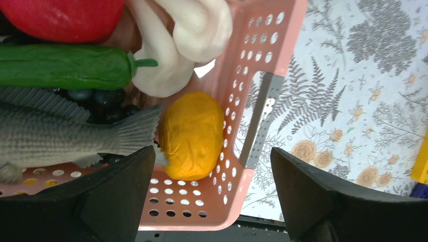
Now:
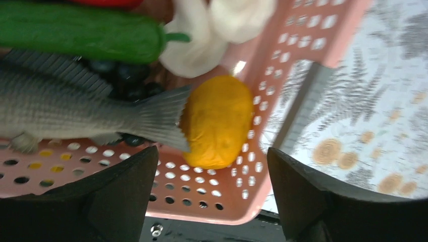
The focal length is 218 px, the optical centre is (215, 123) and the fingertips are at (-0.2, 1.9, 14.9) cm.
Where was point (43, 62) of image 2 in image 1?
[24, 96]
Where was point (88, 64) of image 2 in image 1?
[66, 94]
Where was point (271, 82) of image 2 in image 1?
[237, 94]
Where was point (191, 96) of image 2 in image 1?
[164, 114]
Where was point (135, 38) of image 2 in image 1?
[107, 66]
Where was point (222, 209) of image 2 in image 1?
[205, 216]
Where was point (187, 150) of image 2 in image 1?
[166, 164]
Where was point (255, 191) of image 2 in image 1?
[233, 196]
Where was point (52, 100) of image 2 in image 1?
[34, 129]
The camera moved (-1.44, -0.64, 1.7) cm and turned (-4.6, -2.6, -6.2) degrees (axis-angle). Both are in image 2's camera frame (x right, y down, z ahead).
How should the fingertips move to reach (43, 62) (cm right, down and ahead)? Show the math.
Match in image 1: (24, 96)
Lens distortion: small
Corrected for the turn = (24, 96) rotated by (4.6, 2.6, 6.2) degrees = (43, 60)
Shift in y = 60 - 62 = -2 px, too small to triangulate
Depth ≈ 14.8 cm
Right of the camera = (x - centre x) * depth / focal length = (43 - 215) * 14.8 / 218 = -11.7 cm
Down from the camera = (y - centre y) * depth / focal length = (62 - 123) * 14.8 / 218 = -4.1 cm
From the fingertips = (right, down, depth) - fingertips = (-11.7, -4.1, 14.8) - (-0.2, 1.9, 14.9) = (-11.5, -6.0, -0.1) cm
Would closing now pinch that exact spot? no
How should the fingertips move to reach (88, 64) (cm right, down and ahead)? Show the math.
Match in image 1: (66, 94)
Lens distortion: small
Corrected for the turn = (66, 94) rotated by (4.6, 2.6, 6.2) degrees = (83, 62)
Shift in x = 83 - 88 = -5 px, too small to triangulate
Depth ≈ 15.8 cm
Right of the camera = (x - centre x) * depth / focal length = (88 - 215) * 15.8 / 218 = -9.2 cm
Down from the camera = (y - centre y) * depth / focal length = (64 - 123) * 15.8 / 218 = -4.3 cm
From the fingertips = (right, down, depth) - fingertips = (-9.2, -4.3, 15.8) - (-0.2, 1.9, 14.9) = (-9.0, -6.2, 0.9) cm
Would closing now pinch that exact spot? no
